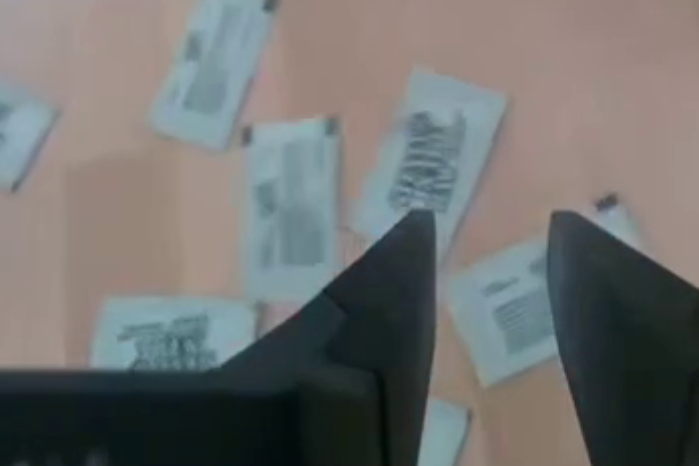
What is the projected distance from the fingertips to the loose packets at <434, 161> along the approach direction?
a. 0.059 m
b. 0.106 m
b.
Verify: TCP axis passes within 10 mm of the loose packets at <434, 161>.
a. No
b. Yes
a.
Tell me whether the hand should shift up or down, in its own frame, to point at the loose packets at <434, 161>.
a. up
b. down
b.
